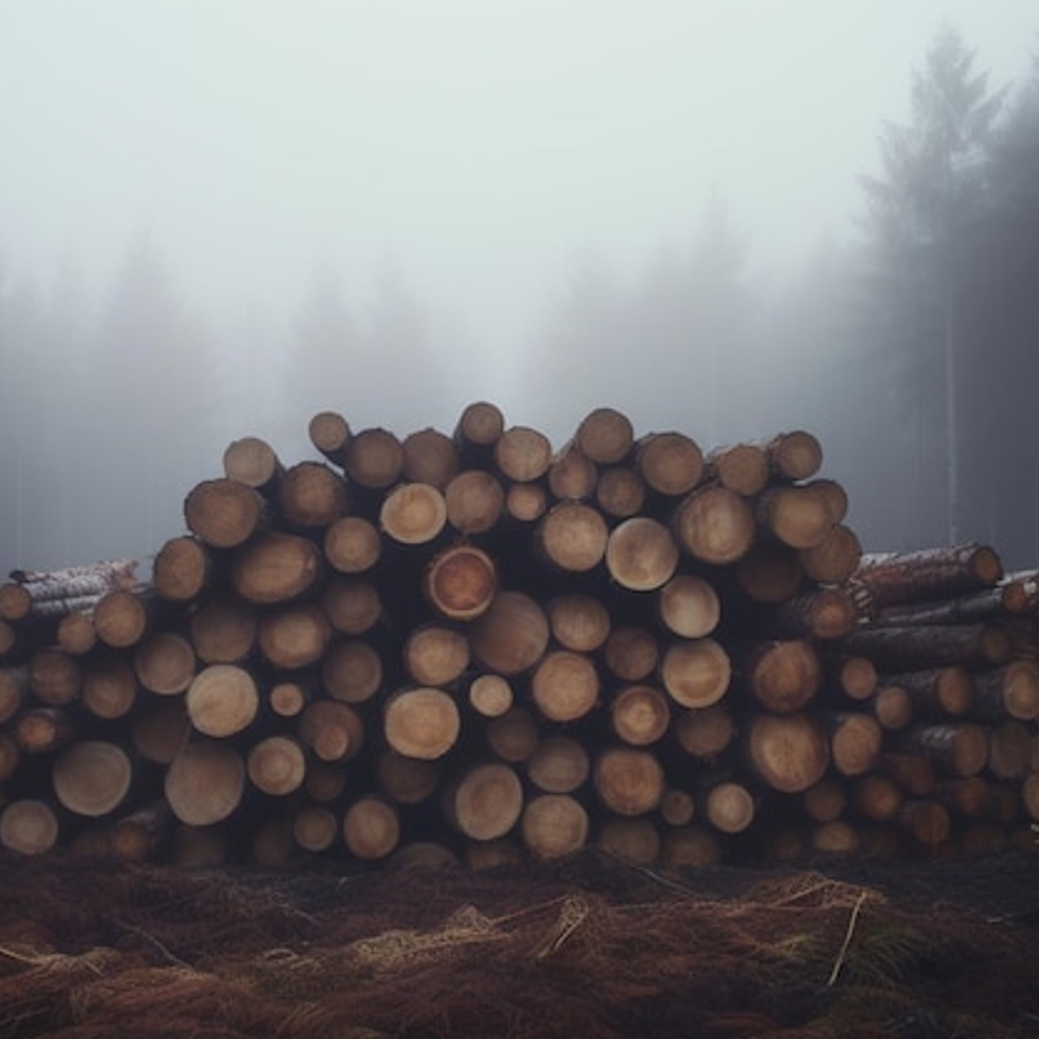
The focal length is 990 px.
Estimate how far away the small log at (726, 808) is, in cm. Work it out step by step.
Edge pixels: (730, 782), (730, 835)
Real size ≈ 26.9 cm
Apparent size = 835 - 782 = 53 px
Depth = focal length · real size / apparent size = 990 · 26.9 / 53 = 502.5 cm
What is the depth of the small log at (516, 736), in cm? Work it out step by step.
Edge pixels: (513, 707), (513, 764)
Real size ≈ 29.3 cm
Apparent size = 764 - 707 = 57 px
Depth = focal length · real size / apparent size = 990 · 29.3 / 57 = 508.9 cm
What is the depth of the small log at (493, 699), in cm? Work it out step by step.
Edge pixels: (467, 696), (514, 696)
Real size ≈ 23.2 cm
Apparent size = 514 - 467 = 47 px
Depth = focal length · real size / apparent size = 990 · 23.2 / 47 = 488.7 cm
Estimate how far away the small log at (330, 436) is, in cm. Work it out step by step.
Edge pixels: (308, 421), (350, 444)
Real size ≈ 24.7 cm
Apparent size = √((350 - 308)² + (444 - 421)²) = 48 px
Depth = focal length · real size / apparent size = 990 · 24.7 / 48 = 509.4 cm
